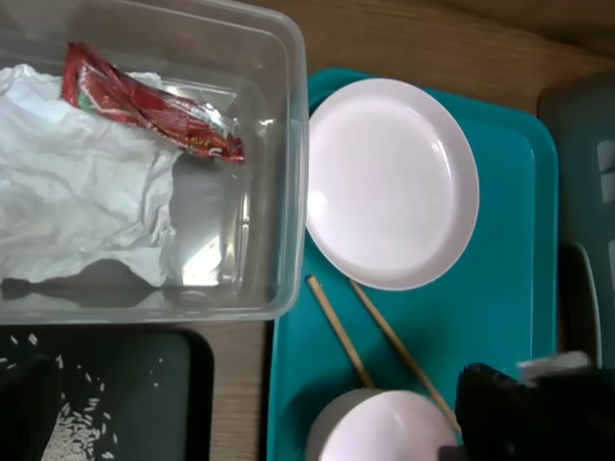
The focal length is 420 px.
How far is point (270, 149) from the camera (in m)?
0.346
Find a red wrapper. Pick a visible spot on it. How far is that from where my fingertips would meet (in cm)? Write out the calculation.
Where the fingertips would meet: at (256, 379), depth ≈ 9.5 cm
Red wrapper: at (100, 90), depth ≈ 28.2 cm
Forward = object depth − fingertip depth = 28.2 − 9.5 = 18.7 cm
Right of the fingertips ≈ -10.8 cm
Down from the fingertips ≈ -13.0 cm
Total distance = √(forward² + right² + down²) = √(18.7² + (-10.8)² + (-13.0)²) = 25.2 cm
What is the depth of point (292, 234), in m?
0.247
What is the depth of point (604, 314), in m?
0.405
